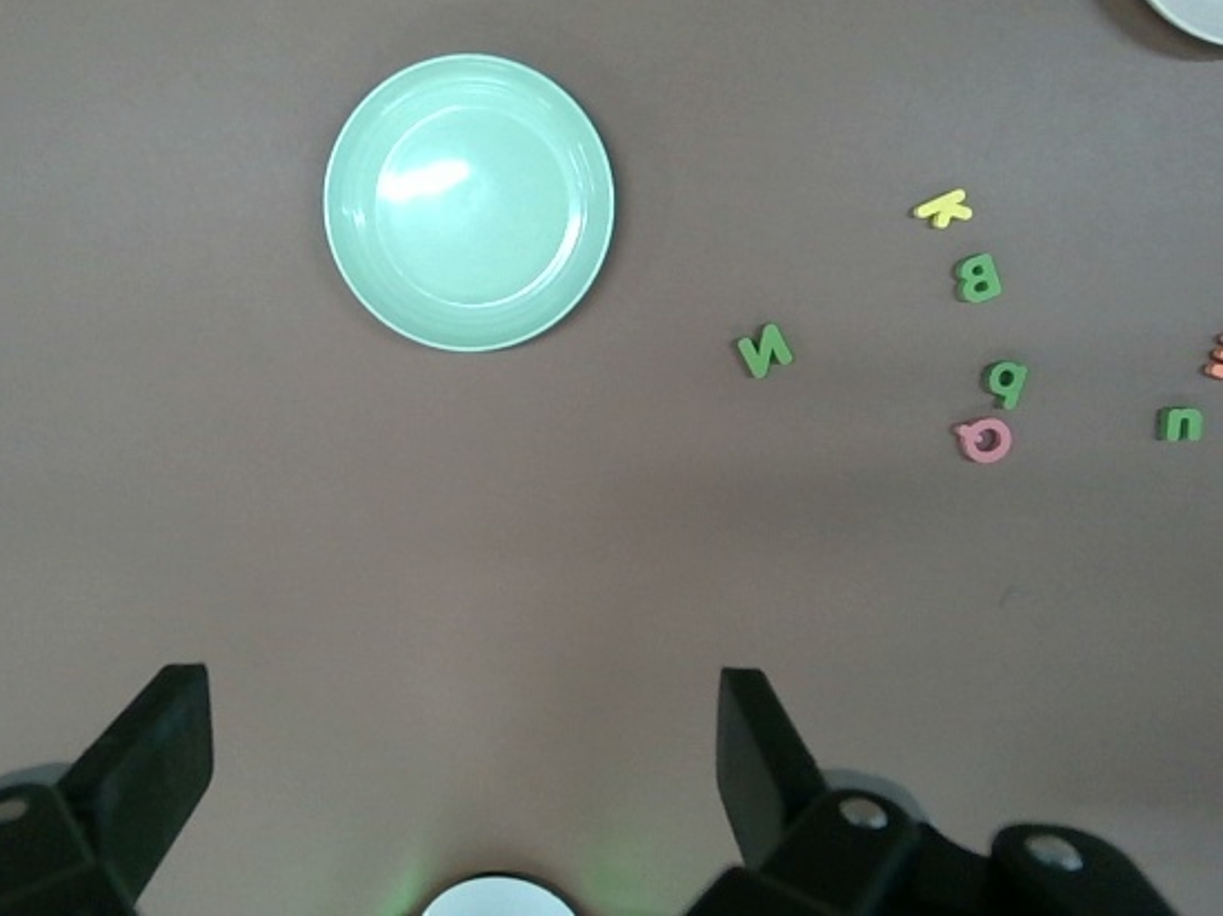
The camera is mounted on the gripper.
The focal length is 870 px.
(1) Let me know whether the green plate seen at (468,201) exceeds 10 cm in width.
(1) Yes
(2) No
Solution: (1) Yes
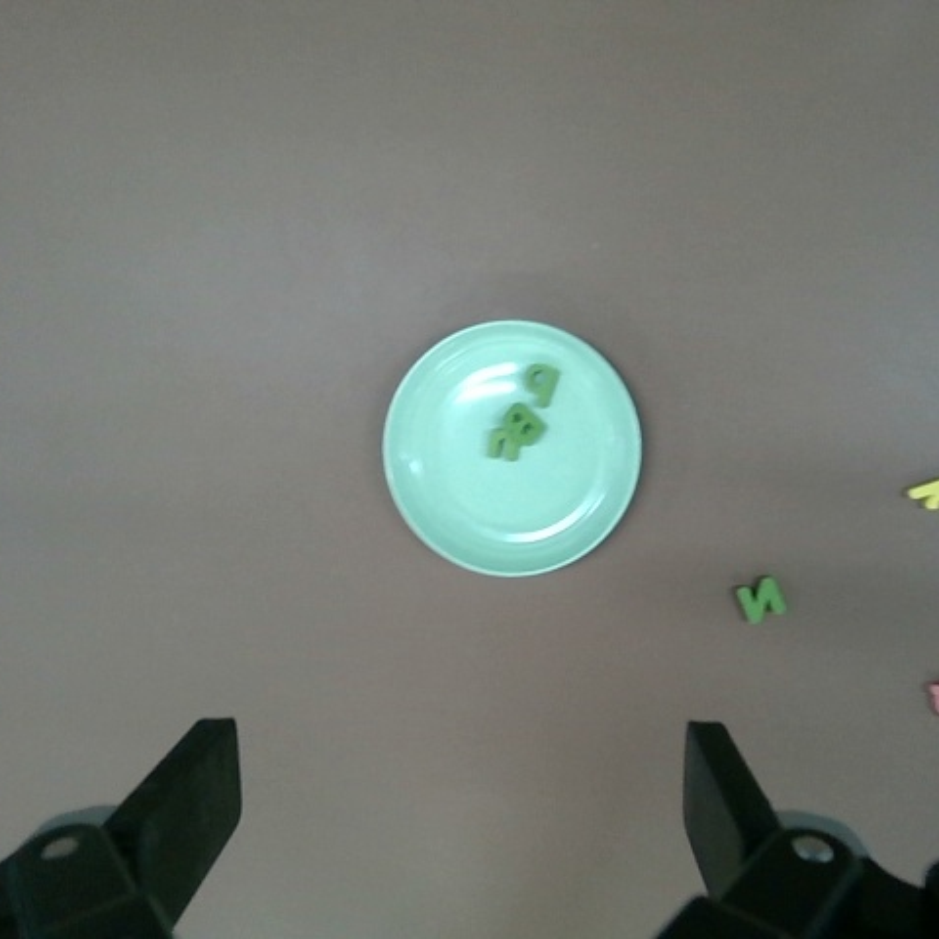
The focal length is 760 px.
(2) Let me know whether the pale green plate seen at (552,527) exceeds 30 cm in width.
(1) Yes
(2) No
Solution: (2) No
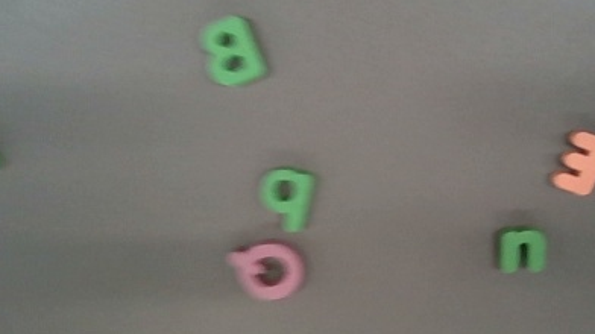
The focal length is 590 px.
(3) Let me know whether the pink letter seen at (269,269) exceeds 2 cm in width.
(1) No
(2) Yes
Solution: (2) Yes
